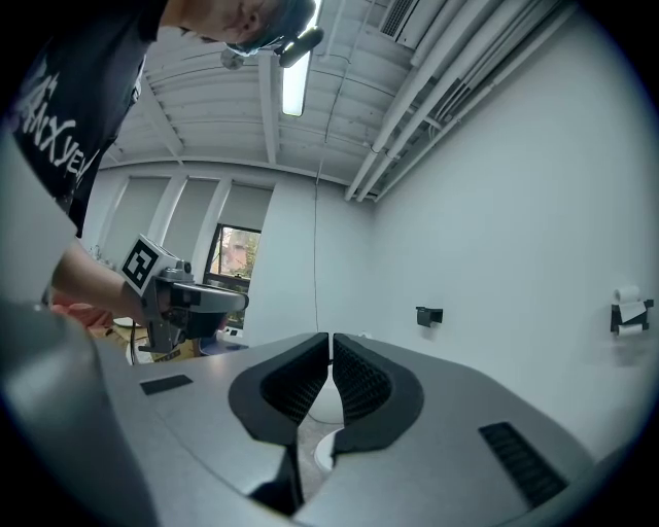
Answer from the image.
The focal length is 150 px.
| the point at (428,310) depth estimate | 0.95 m |
| direct distance the point at (188,257)–the point at (337,284) | 2.15 m |
| the point at (436,264) depth from viewpoint | 1.09 m |
| extra camera distance the point at (221,244) compared to the point at (188,257) | 0.34 m |
| range the point at (380,195) to the point at (428,310) | 1.72 m |
| the point at (254,252) depth value | 2.20 m |
| depth at the point at (337,284) | 2.05 m |
| point-to-point distance the point at (221,244)–the point at (254,252) | 0.56 m |
